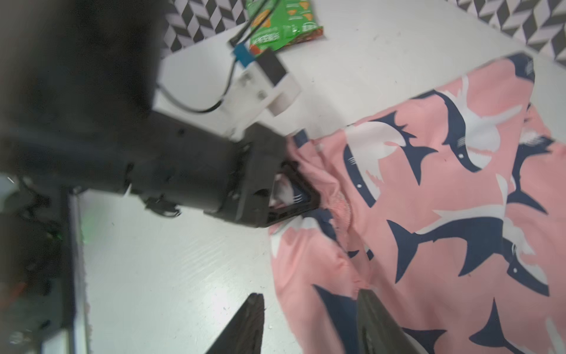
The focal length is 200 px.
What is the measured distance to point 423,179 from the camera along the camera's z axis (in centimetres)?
22.3

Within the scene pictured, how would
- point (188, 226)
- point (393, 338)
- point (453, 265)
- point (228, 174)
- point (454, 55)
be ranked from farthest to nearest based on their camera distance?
point (454, 55) > point (188, 226) > point (453, 265) > point (228, 174) > point (393, 338)

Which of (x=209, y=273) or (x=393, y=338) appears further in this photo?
(x=209, y=273)

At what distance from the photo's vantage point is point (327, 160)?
0.788ft

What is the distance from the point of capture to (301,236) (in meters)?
0.17

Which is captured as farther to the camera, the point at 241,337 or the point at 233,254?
the point at 233,254

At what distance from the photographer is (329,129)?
26.3 cm

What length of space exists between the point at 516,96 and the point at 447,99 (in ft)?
0.32

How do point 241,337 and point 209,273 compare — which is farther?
point 209,273

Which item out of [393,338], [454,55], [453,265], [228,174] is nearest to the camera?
[393,338]

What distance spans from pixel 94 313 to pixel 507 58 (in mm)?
584

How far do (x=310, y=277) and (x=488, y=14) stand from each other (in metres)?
0.51

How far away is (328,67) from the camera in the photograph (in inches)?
12.33

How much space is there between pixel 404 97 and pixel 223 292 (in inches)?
12.60

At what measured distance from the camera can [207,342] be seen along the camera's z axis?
0.18 meters

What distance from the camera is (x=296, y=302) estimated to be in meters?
0.16

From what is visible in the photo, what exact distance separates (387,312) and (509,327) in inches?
7.44

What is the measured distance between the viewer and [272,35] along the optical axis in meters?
0.34

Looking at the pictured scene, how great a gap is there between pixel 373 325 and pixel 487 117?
12.14 inches

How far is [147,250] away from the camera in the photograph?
0.724ft

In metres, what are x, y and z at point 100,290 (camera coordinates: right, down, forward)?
(-0.196, 0.108, 0.209)

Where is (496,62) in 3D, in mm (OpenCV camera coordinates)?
(294, -153, 275)

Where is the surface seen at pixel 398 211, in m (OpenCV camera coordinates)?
(0.120, 0.031, 0.212)
